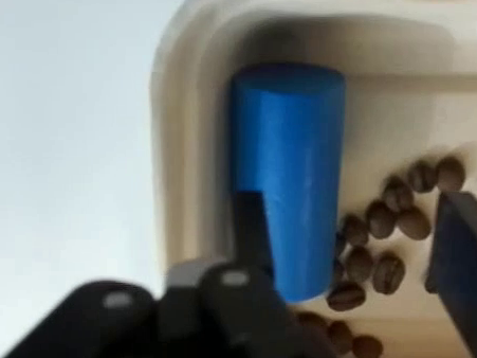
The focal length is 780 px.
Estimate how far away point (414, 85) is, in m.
0.216
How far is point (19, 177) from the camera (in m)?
0.234
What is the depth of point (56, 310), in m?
0.116
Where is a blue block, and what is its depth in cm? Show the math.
Pixel: (296, 156)
Endpoints: (231, 183), (338, 183)
Size in pixels = 338 - 231 = 107 px
Real size: about 2.8 cm
Distance = focal length * real size / size in pixels = 780 * 2.8 / 107 = 20.4 cm
